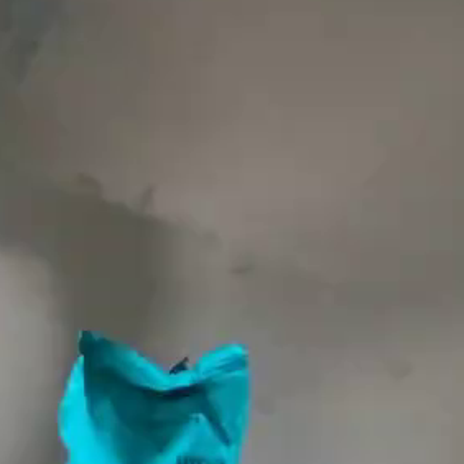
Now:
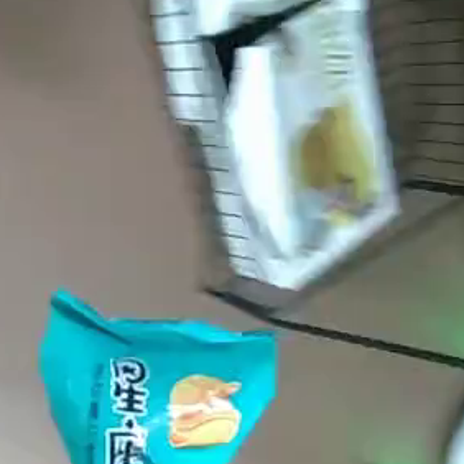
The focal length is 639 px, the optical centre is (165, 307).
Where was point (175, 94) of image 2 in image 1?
out of view
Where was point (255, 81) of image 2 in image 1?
out of view
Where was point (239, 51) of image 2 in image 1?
out of view
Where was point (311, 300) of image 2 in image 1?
out of view
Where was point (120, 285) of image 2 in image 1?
out of view
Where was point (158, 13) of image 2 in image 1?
out of view
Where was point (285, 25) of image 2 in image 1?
out of view
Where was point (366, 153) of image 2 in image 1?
out of view
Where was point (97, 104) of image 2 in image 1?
out of view
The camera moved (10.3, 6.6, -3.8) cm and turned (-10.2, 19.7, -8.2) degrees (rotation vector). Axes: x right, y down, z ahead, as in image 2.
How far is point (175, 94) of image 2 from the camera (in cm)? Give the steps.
Same point in image 1: out of view, so can't triangulate
Depth ≈ 32.9 cm
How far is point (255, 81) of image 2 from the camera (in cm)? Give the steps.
Same point in image 1: out of view, so can't triangulate
Depth ≈ 29.1 cm
